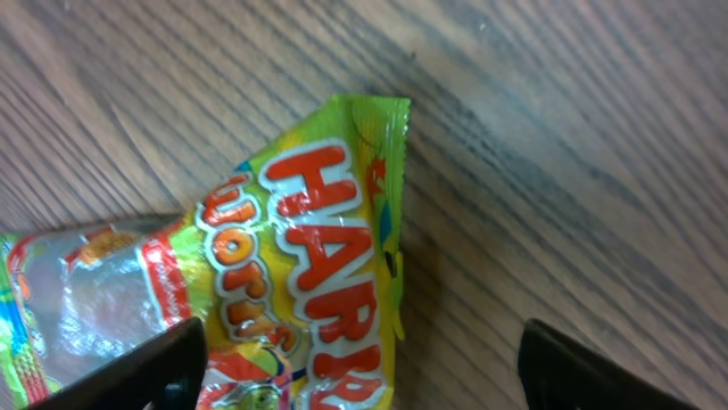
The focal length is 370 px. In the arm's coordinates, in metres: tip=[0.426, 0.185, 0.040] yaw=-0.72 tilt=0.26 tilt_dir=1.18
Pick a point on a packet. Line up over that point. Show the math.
Packet: pixel (274, 262)
Going straight down, the gripper lands at: (361, 332)
Gap right in the picture ≈ -0.022 m
Gap up in the picture ≈ 0.019 m
Picture right, in the arm's axes = (cos(yaw), sin(yaw)) = (cos(-0.72), sin(-0.72)) = (0.752, -0.659)
Picture up, in the arm's axes = (-sin(yaw), cos(yaw)) = (0.659, 0.752)
Move = gap right · picture right + gap up · picture up = -0.022 · (0.752, -0.659) + 0.019 · (0.659, 0.752) = (-0.004, 0.029) m
New position = tip + move = (0.426, 0.185) + (-0.004, 0.029) = (0.422, 0.214) m
Distance to move = √((-0.004)² + 0.029²) = 0.029 m
Lined up already (within 0.02 m)? 0.029 ≥ 0.02, so no
